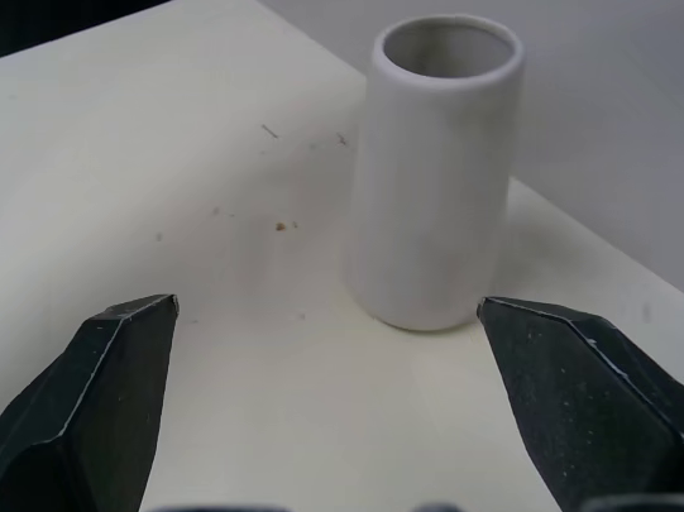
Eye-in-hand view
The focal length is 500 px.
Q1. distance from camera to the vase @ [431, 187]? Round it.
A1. roughly 21 centimetres

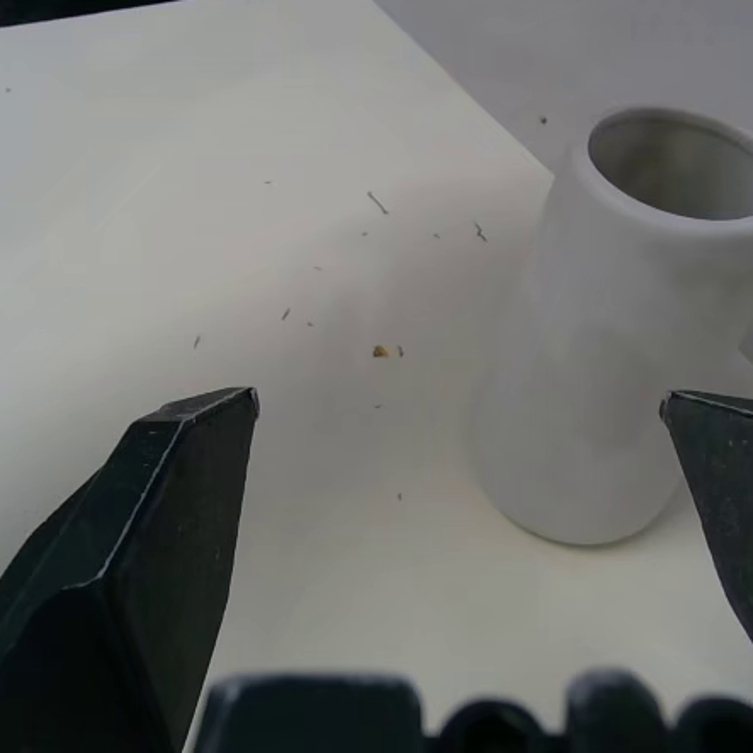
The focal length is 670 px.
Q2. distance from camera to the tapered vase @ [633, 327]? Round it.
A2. roughly 18 centimetres

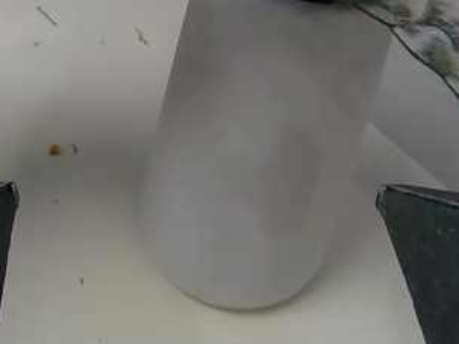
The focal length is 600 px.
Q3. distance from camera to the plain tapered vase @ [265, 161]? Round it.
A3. roughly 20 centimetres

